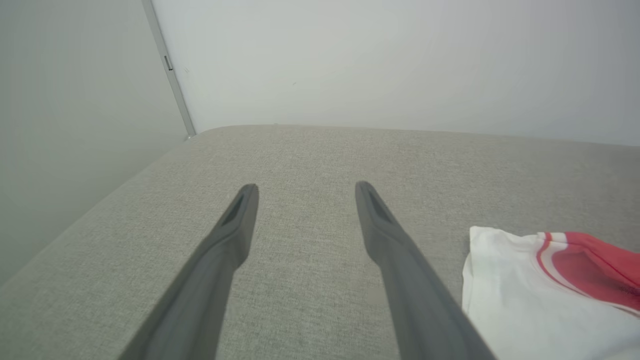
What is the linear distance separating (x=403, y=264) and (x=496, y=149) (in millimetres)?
394

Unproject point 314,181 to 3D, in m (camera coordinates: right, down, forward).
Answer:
(-0.002, 0.010, 0.312)

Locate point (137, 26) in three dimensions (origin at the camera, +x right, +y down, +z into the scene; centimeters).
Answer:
(-42.2, -35.0, 55.6)

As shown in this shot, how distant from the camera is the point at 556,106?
51.9 cm

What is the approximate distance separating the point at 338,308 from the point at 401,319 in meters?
0.139

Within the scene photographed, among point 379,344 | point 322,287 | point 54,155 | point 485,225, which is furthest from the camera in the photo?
point 54,155

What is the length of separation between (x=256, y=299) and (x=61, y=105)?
1.752 ft

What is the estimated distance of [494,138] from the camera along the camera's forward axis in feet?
1.329

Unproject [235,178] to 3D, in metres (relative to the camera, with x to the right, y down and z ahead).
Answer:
(-0.109, 0.006, 0.332)

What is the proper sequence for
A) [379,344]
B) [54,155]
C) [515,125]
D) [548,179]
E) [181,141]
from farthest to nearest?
[181,141]
[515,125]
[54,155]
[548,179]
[379,344]

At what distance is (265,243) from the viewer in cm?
23.7

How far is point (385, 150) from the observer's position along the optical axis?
0.376 metres

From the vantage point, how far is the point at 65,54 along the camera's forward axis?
1.392 feet

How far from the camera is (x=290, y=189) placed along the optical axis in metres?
0.303

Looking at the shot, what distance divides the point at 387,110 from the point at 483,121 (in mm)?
227

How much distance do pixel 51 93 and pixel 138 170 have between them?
0.775 ft

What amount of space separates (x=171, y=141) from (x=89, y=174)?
23.6 centimetres

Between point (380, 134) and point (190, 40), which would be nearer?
point (380, 134)

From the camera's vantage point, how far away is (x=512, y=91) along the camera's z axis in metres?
0.525

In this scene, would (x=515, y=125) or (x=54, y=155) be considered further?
(x=515, y=125)

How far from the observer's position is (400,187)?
29.1 centimetres

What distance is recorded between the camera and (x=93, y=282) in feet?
0.713

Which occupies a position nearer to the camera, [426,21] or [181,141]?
[426,21]
